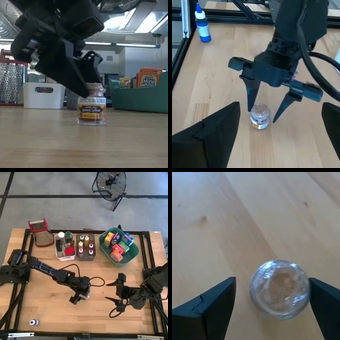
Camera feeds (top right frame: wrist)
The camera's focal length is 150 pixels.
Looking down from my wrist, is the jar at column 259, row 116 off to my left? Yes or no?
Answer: Yes.
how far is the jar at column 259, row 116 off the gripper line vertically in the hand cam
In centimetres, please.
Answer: down: 11
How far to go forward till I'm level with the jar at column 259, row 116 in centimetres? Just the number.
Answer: 16
